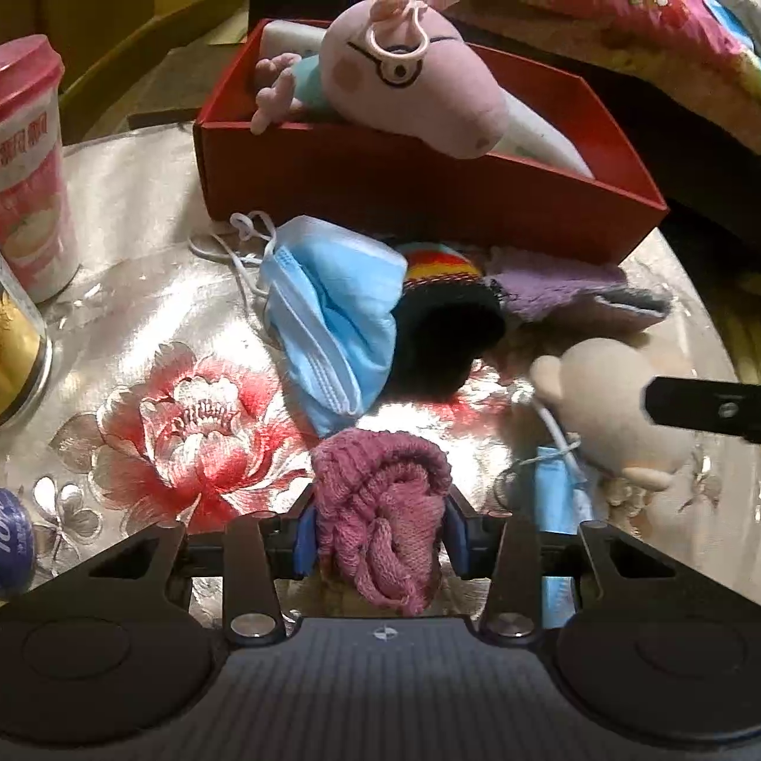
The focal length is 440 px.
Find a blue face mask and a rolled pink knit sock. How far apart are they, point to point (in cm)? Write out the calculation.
Blue face mask: pixel (334, 316), depth ~ 18.4 cm
Rolled pink knit sock: pixel (384, 516), depth ~ 11.8 cm
Offset in the image plane ~ 7.0 cm
Depth offset = 18.4 - 11.8 = 6.6 cm
Distance = sqrt(offset in the image plane**2 + depth offset**2) = sqrt(7.0**2 + 6.6**2) = 9.6 cm
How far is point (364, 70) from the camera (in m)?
0.150
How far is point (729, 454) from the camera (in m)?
0.247
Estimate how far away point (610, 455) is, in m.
0.171
